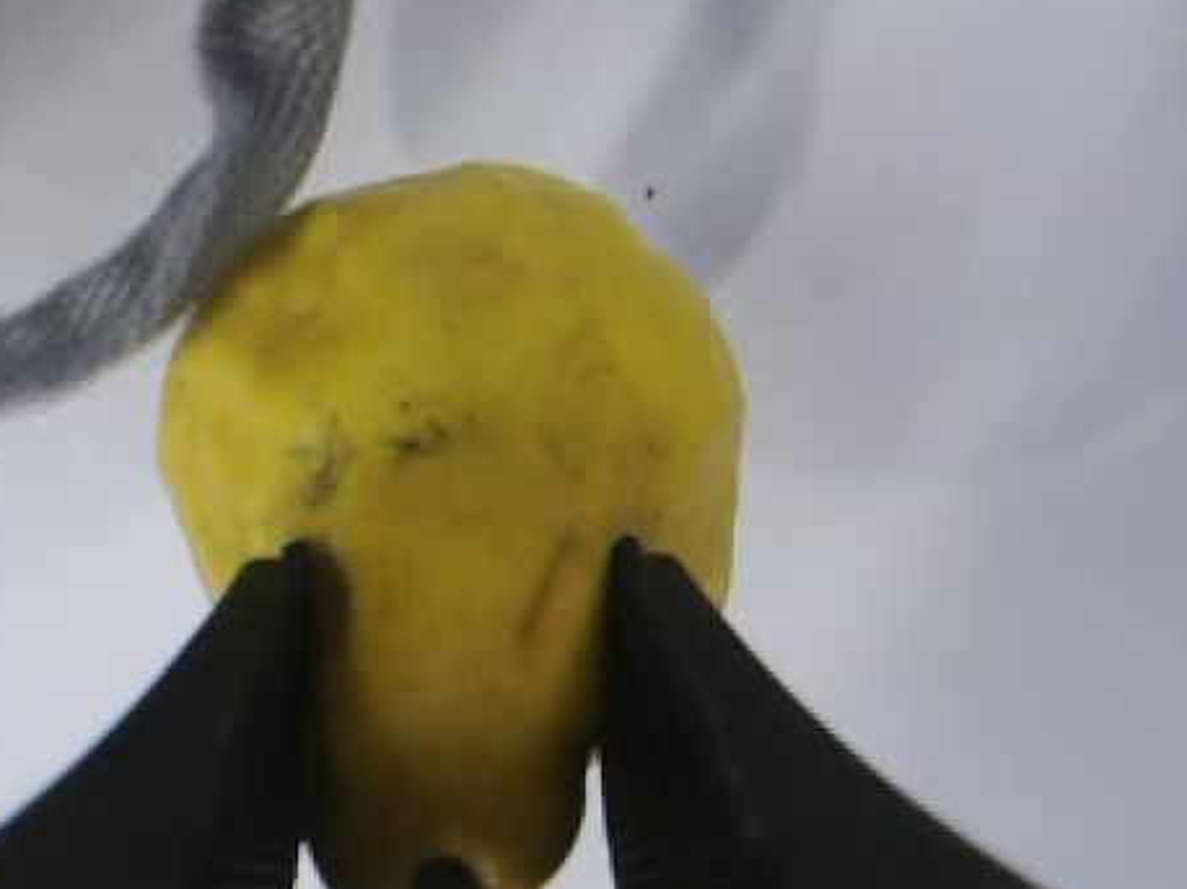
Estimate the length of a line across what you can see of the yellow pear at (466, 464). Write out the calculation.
Physical size ~ 6.2 cm
Edge pixels: (351, 190), (589, 756)
Size in pixels = sqrt((589 - 351)**2 + (756 - 190)**2) = 614 px
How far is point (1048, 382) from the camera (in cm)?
21.7
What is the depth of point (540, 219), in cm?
12.6
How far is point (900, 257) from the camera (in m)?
0.22
